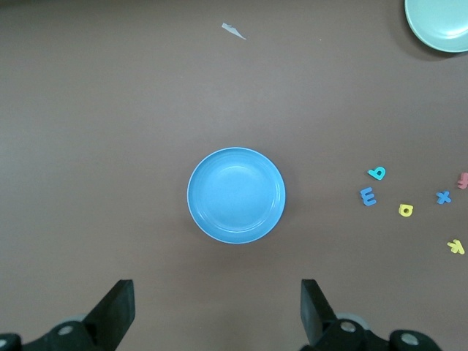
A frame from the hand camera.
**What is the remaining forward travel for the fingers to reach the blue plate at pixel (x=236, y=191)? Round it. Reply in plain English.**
Looking down the gripper's axis, the fingertips are behind the blue plate at pixel (x=236, y=191) by 43 cm.

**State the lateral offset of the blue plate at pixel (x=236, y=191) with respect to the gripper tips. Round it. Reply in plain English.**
I need to move sideways to line up with the blue plate at pixel (x=236, y=191), and the move is 1 cm right.

